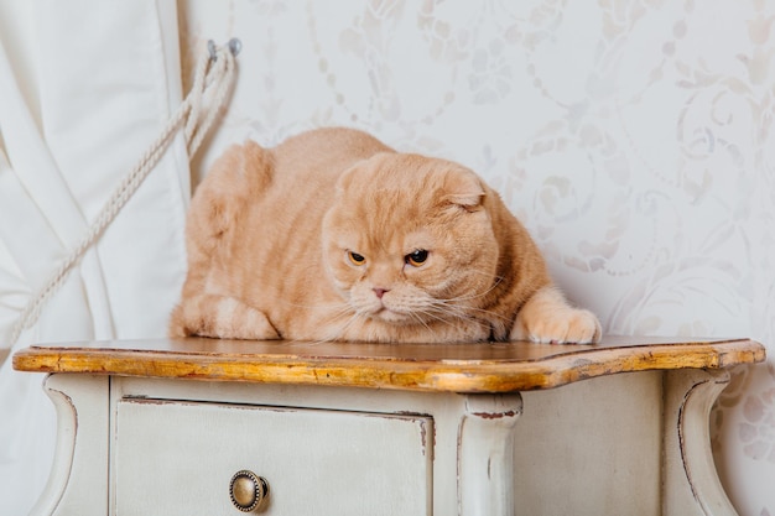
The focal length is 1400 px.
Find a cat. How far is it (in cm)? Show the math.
Position in the image: (363, 251)
Edge pixels: (188, 225), (593, 314)
Size in the image = sqrt((593 - 188)**2 + (314 - 225)**2) = 415 px
True size ~ 36.0 cm
Distance from the camera = focal length * true size / size in the image = 1400 * 36.0 / 415 = 121.4 cm
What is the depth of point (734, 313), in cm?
131.1
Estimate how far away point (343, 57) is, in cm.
153.1
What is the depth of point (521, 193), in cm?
141.6
